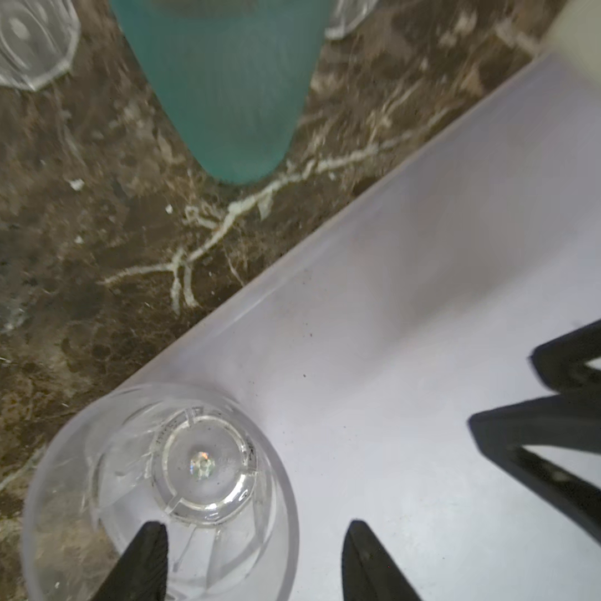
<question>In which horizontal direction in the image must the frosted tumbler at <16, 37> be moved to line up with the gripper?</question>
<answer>right</answer>
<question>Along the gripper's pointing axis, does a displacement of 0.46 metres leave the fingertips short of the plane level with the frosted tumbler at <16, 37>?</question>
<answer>no</answer>
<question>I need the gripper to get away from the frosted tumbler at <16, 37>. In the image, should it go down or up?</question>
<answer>down</answer>
